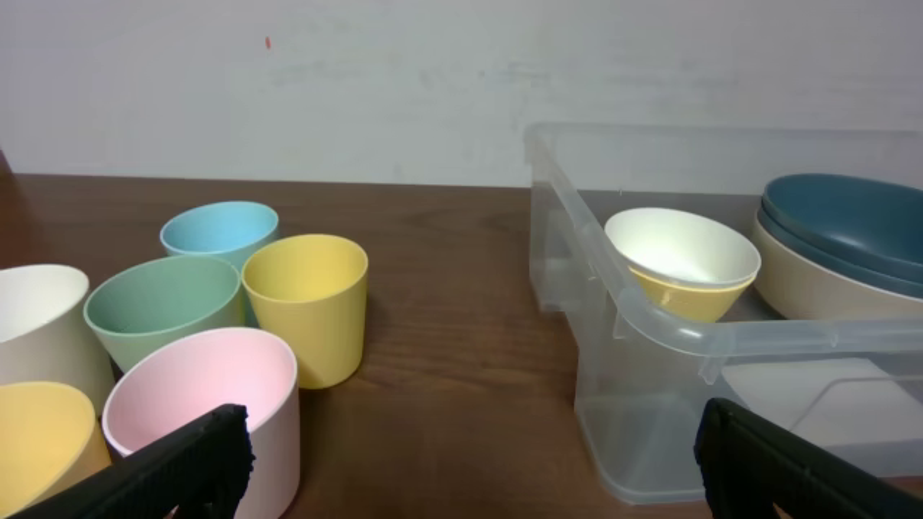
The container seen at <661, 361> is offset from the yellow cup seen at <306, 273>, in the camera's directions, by 191 mm right, 32 mm down and 145 mm back.
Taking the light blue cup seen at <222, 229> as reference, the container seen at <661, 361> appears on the right side in the photo.
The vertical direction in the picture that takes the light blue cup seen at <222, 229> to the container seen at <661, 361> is down.
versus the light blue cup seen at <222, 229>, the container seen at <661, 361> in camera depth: closer
